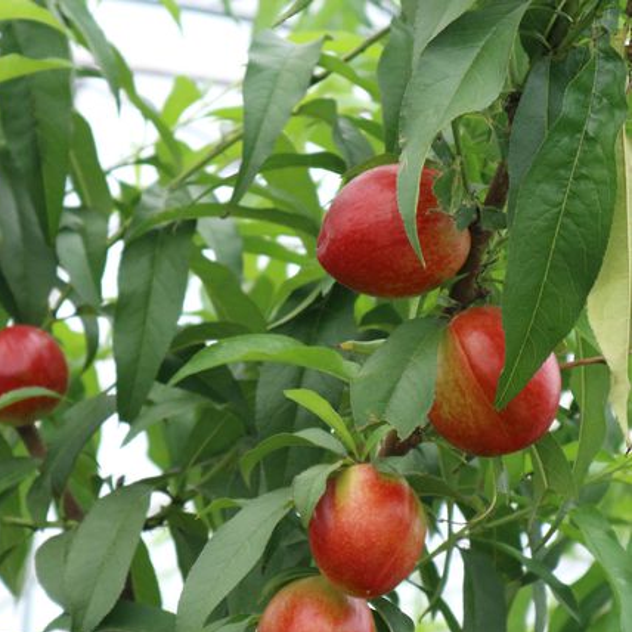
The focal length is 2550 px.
- If I'm looking through this camera, how far away is the green leaf at (561, 220)? Reply in plain English.
- From the look of it, the green leaf at (561, 220) is 103.8 centimeters from the camera.
- What's the grasp width for the green leaf at (561, 220)? Reply in plain English.
- For the green leaf at (561, 220), the width is 3.7 centimeters.
- Does the width of the red and yellow fruit at (384, 238) exceed 10 centimeters?
- Nope.
- Before I go further, how long is the green leaf at (561, 220)? Reply in plain English.
- The overall length of the green leaf at (561, 220) works out to 15.1 centimeters.
